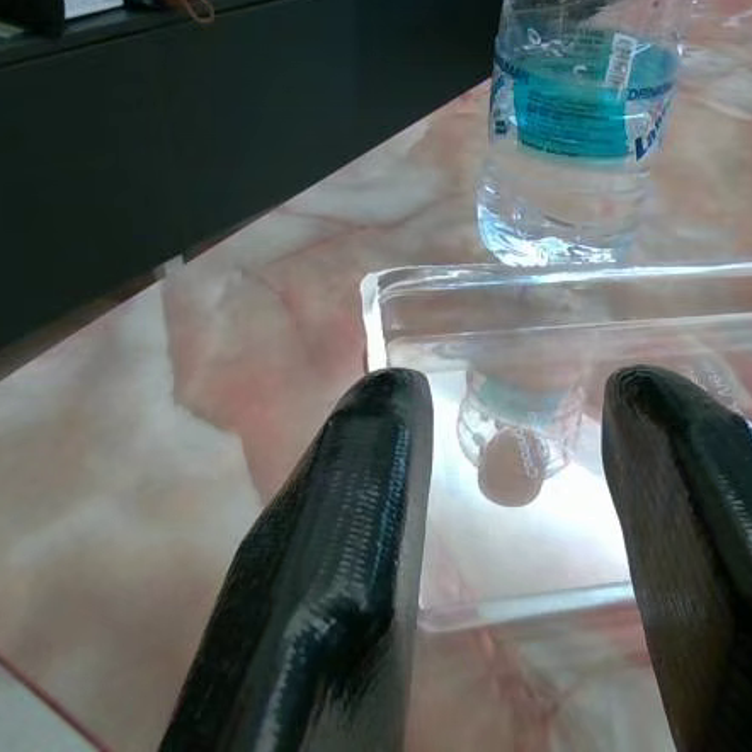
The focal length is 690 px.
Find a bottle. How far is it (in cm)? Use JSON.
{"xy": [598, 4], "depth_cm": 17.0}
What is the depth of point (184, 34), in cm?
84.3
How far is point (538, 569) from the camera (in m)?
0.143
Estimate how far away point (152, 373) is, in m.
0.181
